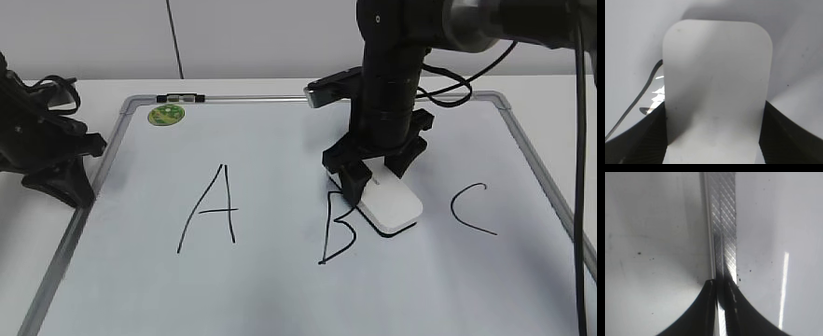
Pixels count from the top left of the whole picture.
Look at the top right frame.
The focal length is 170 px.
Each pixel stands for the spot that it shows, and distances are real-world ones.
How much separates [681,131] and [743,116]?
41 millimetres

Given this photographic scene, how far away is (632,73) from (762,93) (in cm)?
10.5

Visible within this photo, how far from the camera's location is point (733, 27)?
9.0 centimetres

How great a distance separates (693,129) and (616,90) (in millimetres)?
84

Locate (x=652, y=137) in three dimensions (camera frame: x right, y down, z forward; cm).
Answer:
(-3.1, 3.1, 8.3)

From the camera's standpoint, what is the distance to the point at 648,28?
125mm

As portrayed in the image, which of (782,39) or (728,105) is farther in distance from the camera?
(782,39)

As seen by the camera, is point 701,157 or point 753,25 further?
point 701,157

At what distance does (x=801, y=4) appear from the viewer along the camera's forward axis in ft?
0.377

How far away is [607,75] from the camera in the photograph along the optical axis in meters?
0.141

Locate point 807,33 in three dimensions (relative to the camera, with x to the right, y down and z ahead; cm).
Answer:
(6.7, -3.1, 12.1)

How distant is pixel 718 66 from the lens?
0.095 m

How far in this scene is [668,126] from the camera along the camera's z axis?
0.346 feet

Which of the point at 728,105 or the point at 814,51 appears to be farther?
the point at 814,51

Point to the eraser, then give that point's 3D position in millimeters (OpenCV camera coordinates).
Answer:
[716,89], at (1, 8, 101)

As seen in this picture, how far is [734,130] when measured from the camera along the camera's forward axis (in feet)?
0.353

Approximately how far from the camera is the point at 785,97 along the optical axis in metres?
0.140

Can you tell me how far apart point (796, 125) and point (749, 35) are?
52mm
